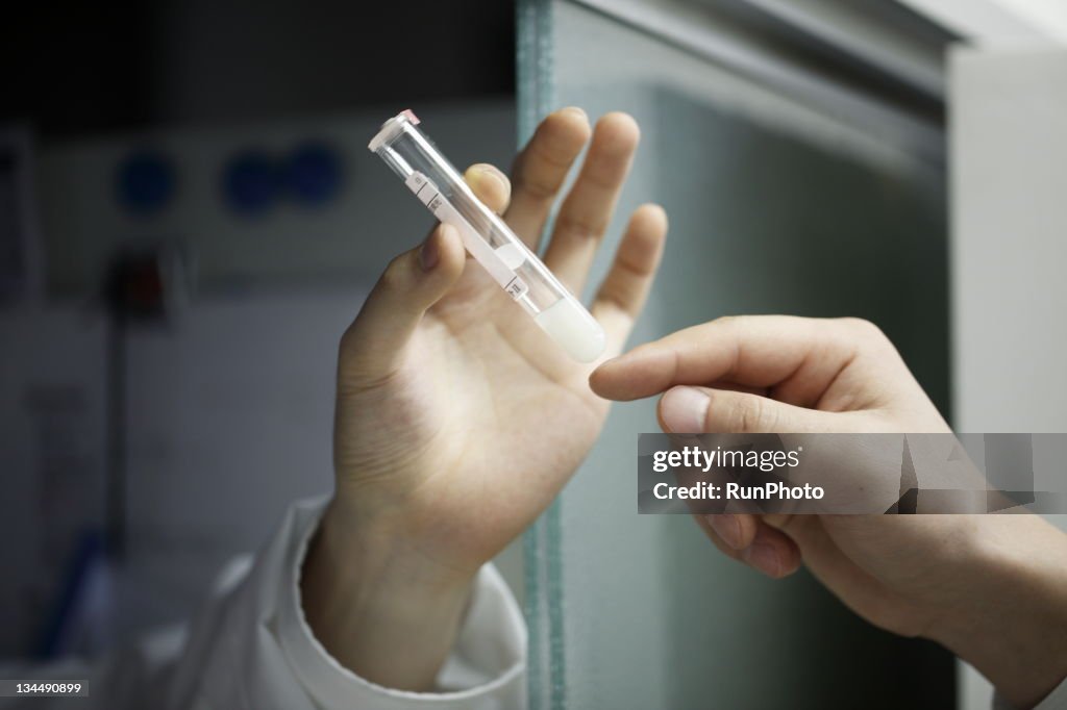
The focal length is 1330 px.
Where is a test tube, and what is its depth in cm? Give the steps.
Position in the image: (487, 236)
Edge pixels: (385, 124), (597, 356)
Apparent span = sqrt((597 - 385)^2 + (356 - 124)^2) = 314 px
Physical span ≈ 9.8 cm
Depth = focal length * physical span / apparent span = 1330 * 9.8 / 314 = 41.5 cm
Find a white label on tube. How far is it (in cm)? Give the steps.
Position in the image: (468, 234)
Edge pixels: (411, 174), (523, 296)
Apparent span = sqrt((523 - 411)^2 + (296 - 174)^2) = 166 px
Physical span ≈ 5.1 cm
Depth = focal length * physical span / apparent span = 1330 * 5.1 / 166 = 40.9 cm
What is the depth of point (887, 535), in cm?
42.7
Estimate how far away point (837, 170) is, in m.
0.600
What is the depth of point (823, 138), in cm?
59.0
